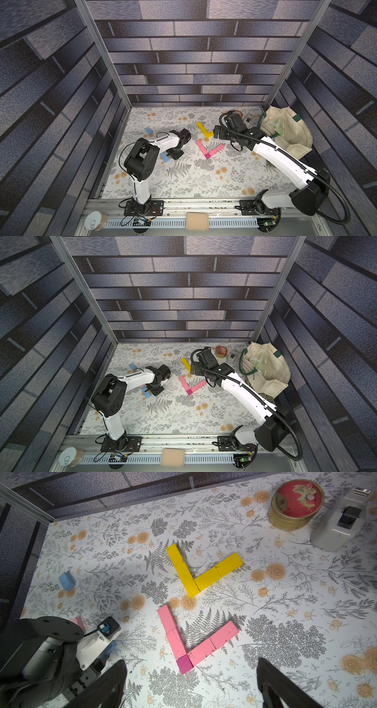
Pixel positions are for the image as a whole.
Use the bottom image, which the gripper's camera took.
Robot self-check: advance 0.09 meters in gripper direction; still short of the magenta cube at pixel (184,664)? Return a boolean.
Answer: True
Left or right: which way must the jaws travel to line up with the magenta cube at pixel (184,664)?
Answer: Left
